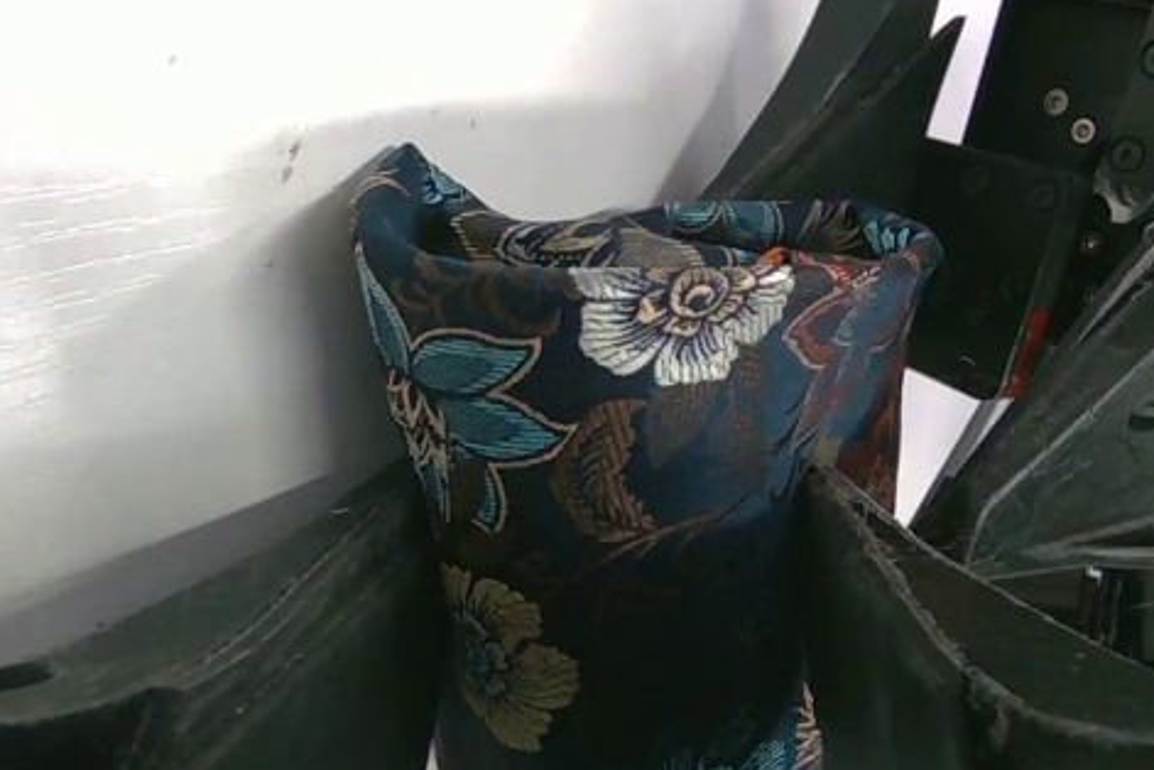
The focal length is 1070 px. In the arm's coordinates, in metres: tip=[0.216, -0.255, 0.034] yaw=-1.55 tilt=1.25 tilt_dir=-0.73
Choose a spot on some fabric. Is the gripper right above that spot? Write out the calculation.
Fabric: at (645, 356)
Spot straight below the gripper: (460, 456)
Error right in the picture ≈ -0.034 m (as if seen from straight overhead; perspective puts the point's pixel right of the landing spot)
Error up in the picture ≈ 0.022 m
Picture right, in the arm's axes = (cos(yaw), sin(yaw)) = (cos(-1.55), sin(-1.55)) = (0.021, -1.000)
Picture up, in the arm's axes = (-sin(yaw), cos(yaw)) = (1.000, 0.021)
Move = error right × picture right + error up × picture up = -0.034 × (0.021, -1.000) + 0.022 × (1.000, 0.021) = (0.021, 0.034) m
Goal = tip + move = (0.216, -0.255) + (0.021, 0.034) = (0.237, -0.221) m
Distance to move = √(0.021² + 0.034²) = 0.040 m
Lined up (within 0.02 m)? 0.040 ≥ 0.02, so no
